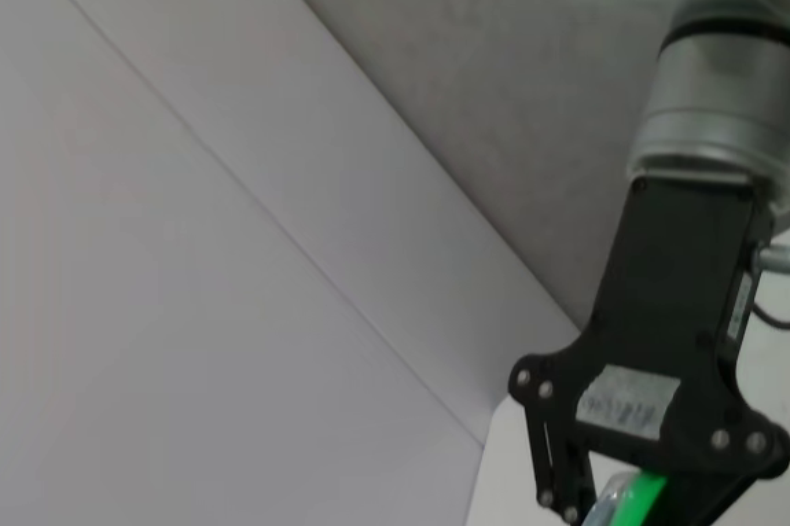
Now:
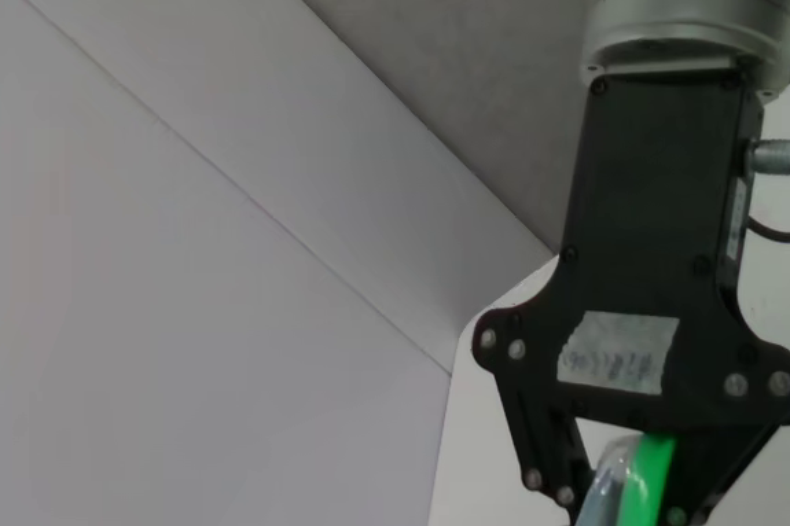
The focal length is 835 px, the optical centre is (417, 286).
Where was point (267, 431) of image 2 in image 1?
[302, 470]
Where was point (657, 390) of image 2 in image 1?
[656, 436]
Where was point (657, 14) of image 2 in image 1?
[691, 134]
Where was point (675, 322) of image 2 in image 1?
[677, 382]
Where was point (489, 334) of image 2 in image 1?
[525, 374]
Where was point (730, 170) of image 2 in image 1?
[737, 265]
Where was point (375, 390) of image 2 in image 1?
[407, 449]
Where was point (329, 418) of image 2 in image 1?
[360, 467]
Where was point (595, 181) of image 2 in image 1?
[626, 261]
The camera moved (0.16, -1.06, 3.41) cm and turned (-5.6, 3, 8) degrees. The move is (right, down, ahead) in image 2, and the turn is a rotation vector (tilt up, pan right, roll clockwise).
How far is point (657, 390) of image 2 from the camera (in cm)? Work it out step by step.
Match in image 1: (656, 436)
Lens distortion: small
Without the rotation = (656, 436) rotated by (5.6, -3, -8) degrees = (620, 321)
Shift in y = 321 - 390 = -69 px
Pixels from centre = 321 - 286 = 35 px
Depth = (focal length * move down - pixels from centre * move ahead) / shift = (835 * (-1.06) - 35 * 3.41) / (-69) = (-885.1 - 119.35) / (-69) = -1004.45 / (-69) = 14.6 cm
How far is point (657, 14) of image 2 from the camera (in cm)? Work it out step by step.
Match in image 1: (691, 134)
Lens distortion: small
Without the rotation = (691, 134) rotated by (5.6, -3, -8) degrees = (620, 17)
Shift in x = 620 - 657 = -37 px
Pixels from centre = 620 - 417 = 203 px
Depth = (focal length * move right - pixels from centre * move ahead) / shift = (835 * 0.16 - 203 * 3.41) / (-37) = (133.6 - 692.23) / (-37) = -558.63 / (-37) = 15.1 cm
